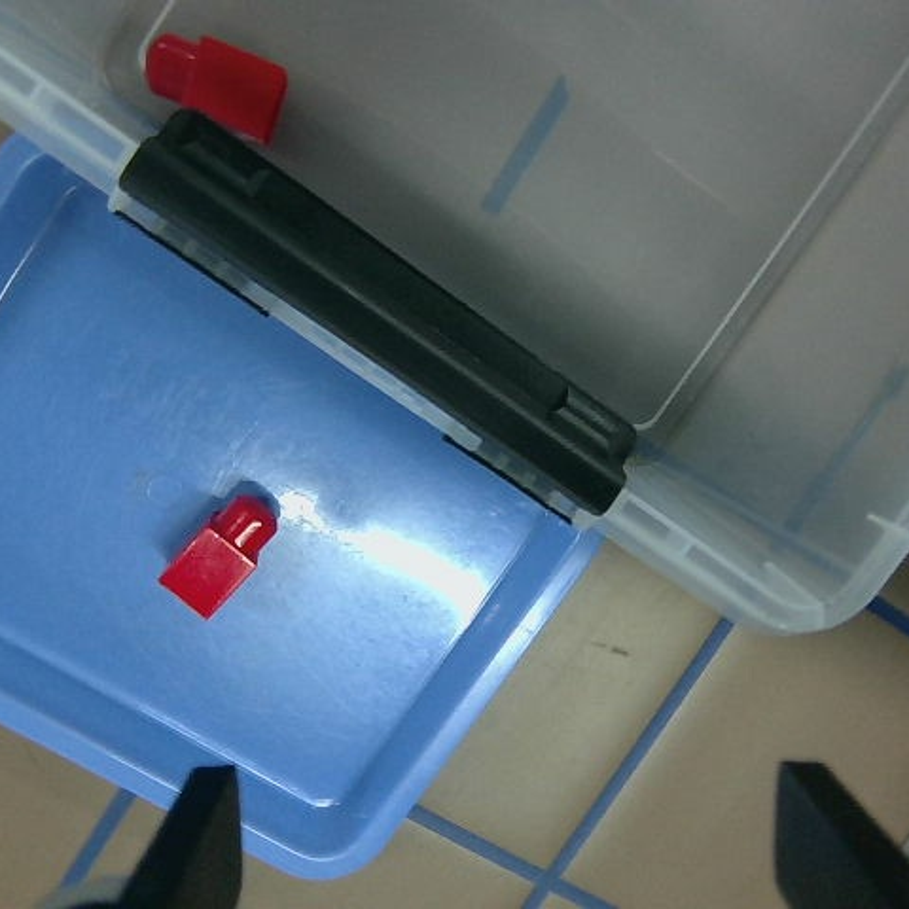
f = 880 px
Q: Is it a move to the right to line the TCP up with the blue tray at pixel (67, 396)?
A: no
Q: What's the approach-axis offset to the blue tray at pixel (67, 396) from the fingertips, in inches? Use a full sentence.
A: The remaining forward travel before the fingers are even with the blue tray at pixel (67, 396) is 11 in.
